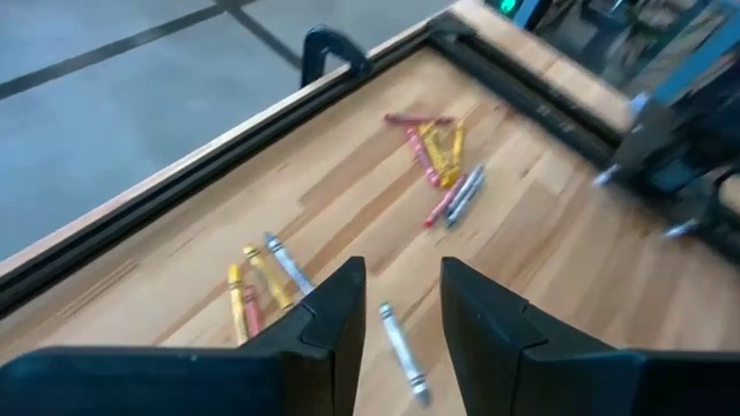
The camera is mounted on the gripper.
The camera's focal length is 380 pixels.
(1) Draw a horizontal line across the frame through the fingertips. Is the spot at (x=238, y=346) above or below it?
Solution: Below.
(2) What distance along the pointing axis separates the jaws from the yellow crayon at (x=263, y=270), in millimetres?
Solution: 201 millimetres.
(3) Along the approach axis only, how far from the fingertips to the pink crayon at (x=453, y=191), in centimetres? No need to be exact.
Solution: 31 centimetres.
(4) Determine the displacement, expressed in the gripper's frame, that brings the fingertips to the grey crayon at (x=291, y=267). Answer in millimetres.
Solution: 85 millimetres left; 110 millimetres down; 208 millimetres forward.
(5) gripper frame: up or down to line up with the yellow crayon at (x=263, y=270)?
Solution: Down.
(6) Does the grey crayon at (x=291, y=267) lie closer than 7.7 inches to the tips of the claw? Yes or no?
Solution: No.
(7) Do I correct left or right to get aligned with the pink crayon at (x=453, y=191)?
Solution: Right.
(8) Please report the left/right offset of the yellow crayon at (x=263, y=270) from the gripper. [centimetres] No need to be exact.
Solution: 11 centimetres left.
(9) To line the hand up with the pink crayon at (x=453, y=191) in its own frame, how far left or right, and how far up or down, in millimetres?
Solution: 81 millimetres right; 68 millimetres down.
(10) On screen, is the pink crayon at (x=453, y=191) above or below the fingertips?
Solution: Above.
